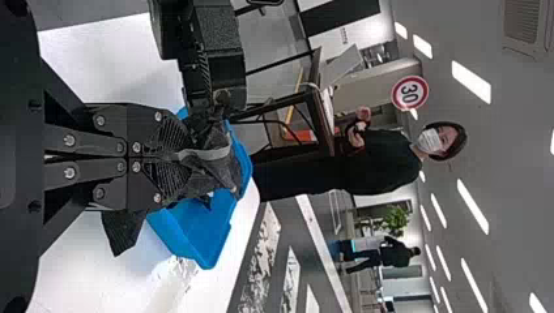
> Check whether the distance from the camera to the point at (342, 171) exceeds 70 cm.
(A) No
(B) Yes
(B)
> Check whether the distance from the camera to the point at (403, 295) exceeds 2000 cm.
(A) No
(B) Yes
(A)
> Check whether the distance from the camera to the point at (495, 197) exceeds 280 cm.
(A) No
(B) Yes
(B)
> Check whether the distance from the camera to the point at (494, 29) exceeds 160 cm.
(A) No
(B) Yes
(B)
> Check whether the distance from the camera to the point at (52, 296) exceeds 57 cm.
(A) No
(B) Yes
(A)
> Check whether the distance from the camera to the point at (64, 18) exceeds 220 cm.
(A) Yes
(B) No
(B)
